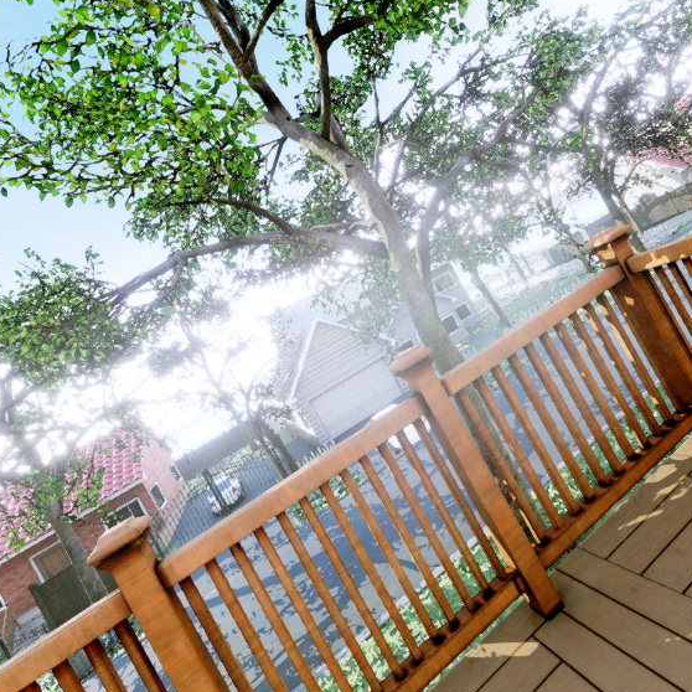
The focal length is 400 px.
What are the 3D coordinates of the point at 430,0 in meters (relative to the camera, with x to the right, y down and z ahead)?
(1.27, -5.16, 5.70)

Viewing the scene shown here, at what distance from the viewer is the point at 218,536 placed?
49.3 inches

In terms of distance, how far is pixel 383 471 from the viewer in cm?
1544

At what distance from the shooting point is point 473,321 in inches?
1327

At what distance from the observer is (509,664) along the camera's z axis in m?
1.43

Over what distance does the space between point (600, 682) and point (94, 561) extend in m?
1.52

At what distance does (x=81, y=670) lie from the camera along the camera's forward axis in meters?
12.6

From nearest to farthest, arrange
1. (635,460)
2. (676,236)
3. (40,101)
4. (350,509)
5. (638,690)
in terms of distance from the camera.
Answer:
(638,690), (635,460), (40,101), (350,509), (676,236)

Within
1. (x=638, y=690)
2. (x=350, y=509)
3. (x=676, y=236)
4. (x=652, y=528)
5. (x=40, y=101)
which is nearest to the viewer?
(x=638, y=690)

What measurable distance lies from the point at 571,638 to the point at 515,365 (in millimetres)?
953

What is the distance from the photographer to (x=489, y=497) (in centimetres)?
150

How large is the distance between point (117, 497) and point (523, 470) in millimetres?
25039

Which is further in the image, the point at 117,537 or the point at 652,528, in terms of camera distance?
the point at 652,528

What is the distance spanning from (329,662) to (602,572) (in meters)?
1.08

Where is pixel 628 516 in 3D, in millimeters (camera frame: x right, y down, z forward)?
(1222, 735, 1737)

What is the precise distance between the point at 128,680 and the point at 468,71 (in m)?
22.7

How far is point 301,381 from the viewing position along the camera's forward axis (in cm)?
2126

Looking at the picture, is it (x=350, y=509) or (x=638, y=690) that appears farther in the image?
(x=350, y=509)

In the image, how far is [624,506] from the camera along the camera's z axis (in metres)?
1.80

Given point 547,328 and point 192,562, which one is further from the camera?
point 547,328

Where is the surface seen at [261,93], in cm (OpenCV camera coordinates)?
(-164, -489, 750)

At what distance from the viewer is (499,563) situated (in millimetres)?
1508

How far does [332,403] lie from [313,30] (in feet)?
57.3
